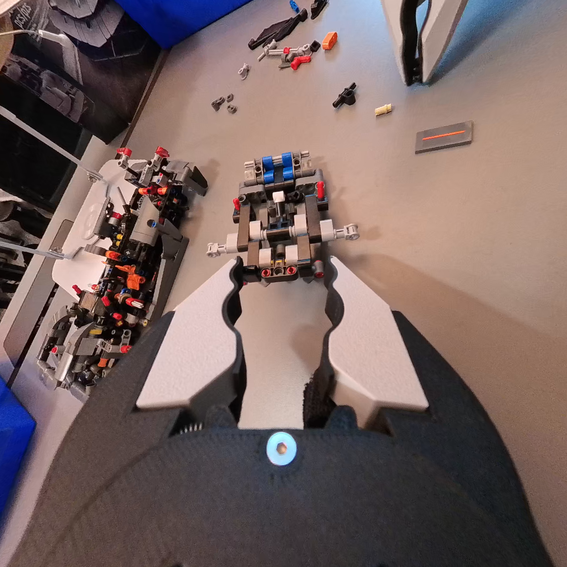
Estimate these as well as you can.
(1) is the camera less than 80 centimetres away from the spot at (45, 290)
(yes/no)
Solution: Yes
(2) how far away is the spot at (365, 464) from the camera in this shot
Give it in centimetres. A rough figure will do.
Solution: 5 centimetres
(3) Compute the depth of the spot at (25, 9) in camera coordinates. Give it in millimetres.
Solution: 306 millimetres
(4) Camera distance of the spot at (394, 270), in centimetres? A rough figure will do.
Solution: 16 centimetres
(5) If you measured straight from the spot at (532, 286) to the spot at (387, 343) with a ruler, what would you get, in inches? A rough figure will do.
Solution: 4 inches
